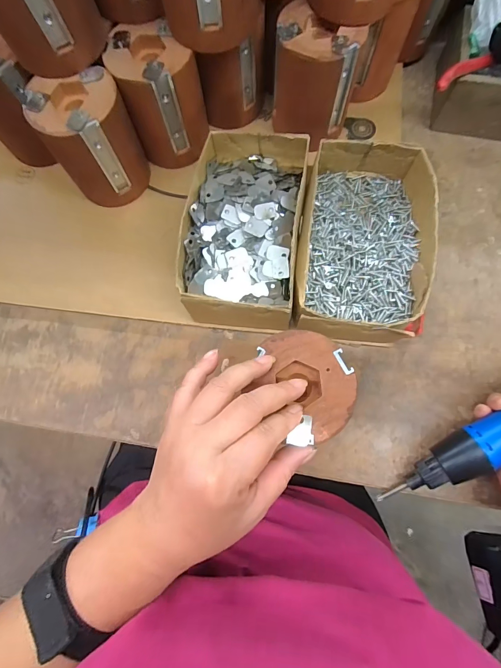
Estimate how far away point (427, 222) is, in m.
0.299
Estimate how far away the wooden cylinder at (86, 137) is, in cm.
33.9
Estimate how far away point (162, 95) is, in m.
0.308
